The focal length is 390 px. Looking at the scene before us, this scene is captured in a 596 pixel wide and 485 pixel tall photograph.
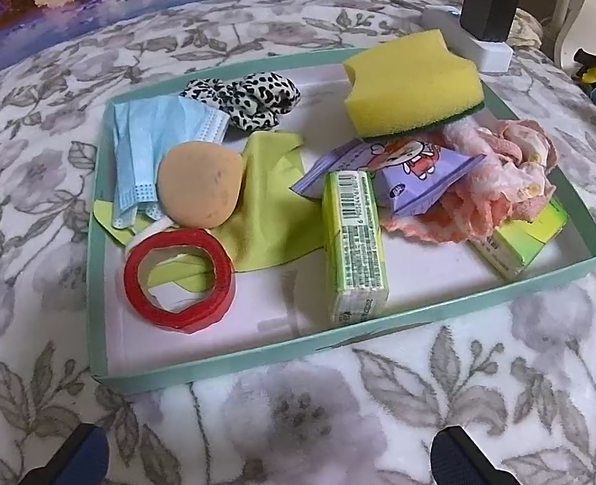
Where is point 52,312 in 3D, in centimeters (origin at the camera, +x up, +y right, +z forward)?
(-3.7, -14.9, 20.0)

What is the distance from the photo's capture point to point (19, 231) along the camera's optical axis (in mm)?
241

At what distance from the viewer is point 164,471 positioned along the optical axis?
14.9 cm

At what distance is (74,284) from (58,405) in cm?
7.7

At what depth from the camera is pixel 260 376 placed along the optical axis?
0.177 m

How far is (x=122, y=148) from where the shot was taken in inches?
8.41

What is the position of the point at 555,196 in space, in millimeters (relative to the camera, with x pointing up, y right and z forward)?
(40, 178, 227)

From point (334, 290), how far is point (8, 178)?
1.031 ft

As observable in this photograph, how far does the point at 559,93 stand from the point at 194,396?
1.501 ft

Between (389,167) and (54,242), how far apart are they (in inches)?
8.60

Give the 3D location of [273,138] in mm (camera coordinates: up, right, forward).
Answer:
(64, -14, 230)

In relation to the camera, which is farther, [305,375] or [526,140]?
[526,140]

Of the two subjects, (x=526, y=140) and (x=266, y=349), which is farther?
(x=526, y=140)

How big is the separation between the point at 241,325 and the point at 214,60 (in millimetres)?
284

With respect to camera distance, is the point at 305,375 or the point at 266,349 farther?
the point at 305,375

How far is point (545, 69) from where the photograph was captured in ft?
1.234

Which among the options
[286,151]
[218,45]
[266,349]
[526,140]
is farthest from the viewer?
[218,45]

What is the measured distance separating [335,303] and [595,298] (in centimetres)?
18.3

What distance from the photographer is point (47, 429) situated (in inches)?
6.21

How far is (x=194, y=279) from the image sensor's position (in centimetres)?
20.5

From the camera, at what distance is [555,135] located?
29.3cm

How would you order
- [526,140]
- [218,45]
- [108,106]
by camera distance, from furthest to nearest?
[218,45] > [108,106] > [526,140]

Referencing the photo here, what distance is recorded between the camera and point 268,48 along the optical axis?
36.6 cm
